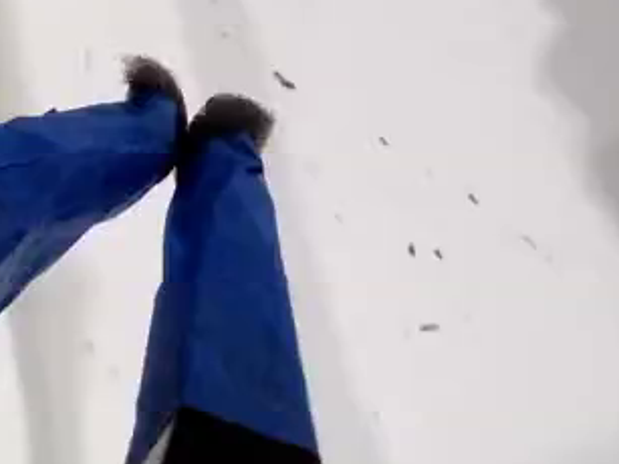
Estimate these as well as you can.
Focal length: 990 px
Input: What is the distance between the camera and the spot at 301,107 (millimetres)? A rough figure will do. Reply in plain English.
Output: The spot at 301,107 is at a depth of 327 mm.
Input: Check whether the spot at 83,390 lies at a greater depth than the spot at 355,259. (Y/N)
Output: Y
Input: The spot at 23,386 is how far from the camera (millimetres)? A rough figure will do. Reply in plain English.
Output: Measured from the camera, the spot at 23,386 is 466 mm away.
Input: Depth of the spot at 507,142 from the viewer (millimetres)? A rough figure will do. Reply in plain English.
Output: In camera coordinates, the spot at 507,142 has a depth of 281 mm.
